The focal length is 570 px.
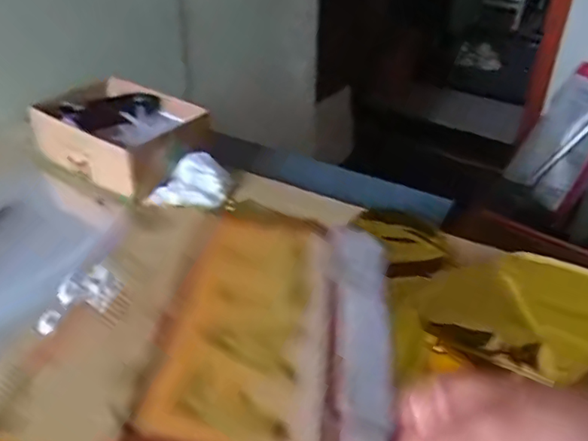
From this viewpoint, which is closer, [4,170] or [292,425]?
[292,425]

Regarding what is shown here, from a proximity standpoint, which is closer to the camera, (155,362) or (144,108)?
(155,362)

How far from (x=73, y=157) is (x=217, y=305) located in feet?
1.44

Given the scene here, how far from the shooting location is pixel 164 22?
1.04 metres

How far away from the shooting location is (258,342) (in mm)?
276

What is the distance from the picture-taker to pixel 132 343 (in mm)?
264

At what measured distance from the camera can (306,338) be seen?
28.4 cm

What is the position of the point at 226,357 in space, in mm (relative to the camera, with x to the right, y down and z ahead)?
(-31, 63, 263)

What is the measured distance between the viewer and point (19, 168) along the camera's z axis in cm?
68.9

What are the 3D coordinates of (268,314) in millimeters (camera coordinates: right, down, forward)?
(-13, 49, 294)

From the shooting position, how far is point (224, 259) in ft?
1.08

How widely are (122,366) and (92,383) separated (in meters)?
0.01

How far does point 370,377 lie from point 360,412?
21mm

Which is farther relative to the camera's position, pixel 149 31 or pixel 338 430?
pixel 149 31

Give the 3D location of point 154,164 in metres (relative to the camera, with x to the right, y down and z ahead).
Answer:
(-0.156, -0.063, 0.640)

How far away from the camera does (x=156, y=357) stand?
0.26 m

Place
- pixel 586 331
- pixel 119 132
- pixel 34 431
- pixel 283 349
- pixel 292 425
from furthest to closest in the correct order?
pixel 119 132, pixel 586 331, pixel 283 349, pixel 292 425, pixel 34 431

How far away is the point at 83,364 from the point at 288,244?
0.14 m

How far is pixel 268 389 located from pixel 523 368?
23.5 cm

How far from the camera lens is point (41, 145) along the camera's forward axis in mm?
686

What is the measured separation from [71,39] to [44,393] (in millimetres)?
902

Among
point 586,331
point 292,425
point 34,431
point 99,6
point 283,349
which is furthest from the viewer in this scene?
point 99,6

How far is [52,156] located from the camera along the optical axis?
2.244ft
